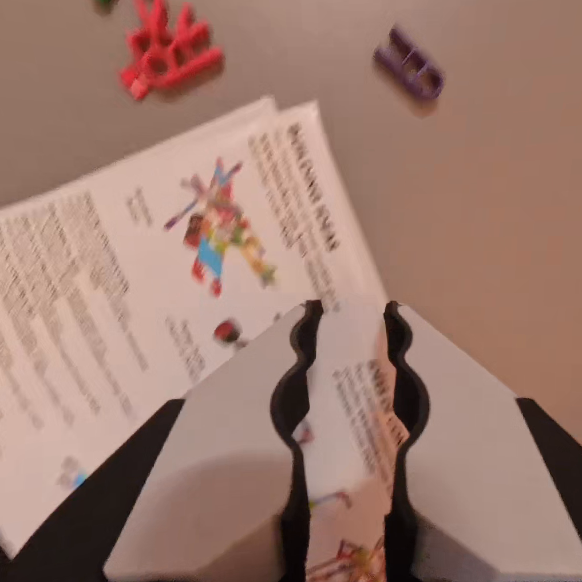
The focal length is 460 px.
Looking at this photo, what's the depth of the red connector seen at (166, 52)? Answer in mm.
Depth: 154 mm.
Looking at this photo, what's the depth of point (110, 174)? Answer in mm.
Depth: 165 mm.
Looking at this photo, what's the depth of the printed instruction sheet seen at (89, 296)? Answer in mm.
Depth: 168 mm.
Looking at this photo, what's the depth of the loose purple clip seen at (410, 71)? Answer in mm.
Depth: 155 mm.
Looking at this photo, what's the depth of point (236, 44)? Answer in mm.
Depth: 158 mm.
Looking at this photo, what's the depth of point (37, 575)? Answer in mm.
Depth: 63 mm.
